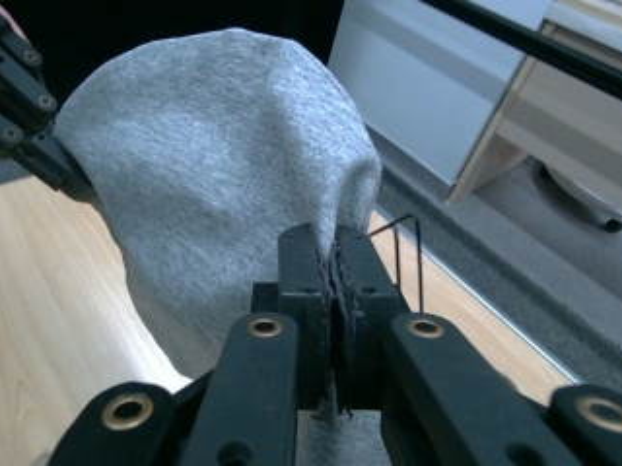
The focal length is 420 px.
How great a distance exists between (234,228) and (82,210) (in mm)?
466

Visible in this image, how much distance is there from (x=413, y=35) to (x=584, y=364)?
115.1cm

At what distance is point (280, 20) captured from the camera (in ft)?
4.664

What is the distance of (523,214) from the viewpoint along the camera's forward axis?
165.6 centimetres

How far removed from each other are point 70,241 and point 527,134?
1.324 meters

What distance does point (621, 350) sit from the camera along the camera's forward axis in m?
1.290

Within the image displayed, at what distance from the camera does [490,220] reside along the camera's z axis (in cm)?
159.7

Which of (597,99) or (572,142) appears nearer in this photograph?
(597,99)

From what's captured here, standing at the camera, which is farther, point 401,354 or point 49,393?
point 49,393

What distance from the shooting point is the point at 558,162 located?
130.9 centimetres

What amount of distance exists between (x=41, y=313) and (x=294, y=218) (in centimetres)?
40.9

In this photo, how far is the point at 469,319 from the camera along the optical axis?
1.687 feet

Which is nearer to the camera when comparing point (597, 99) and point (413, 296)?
point (413, 296)

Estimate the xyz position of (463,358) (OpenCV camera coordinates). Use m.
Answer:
(0.022, 0.018, 0.063)

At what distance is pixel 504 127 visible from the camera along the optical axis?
1390mm

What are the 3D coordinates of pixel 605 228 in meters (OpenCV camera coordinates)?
(1.129, -0.018, 1.687)

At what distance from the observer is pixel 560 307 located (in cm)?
136.0
